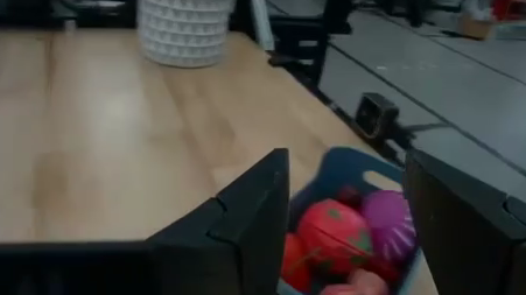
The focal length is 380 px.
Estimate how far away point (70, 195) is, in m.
0.30
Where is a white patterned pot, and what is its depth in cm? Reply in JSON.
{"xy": [183, 7], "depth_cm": 51.9}
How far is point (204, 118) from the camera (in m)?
0.45
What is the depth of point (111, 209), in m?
0.30
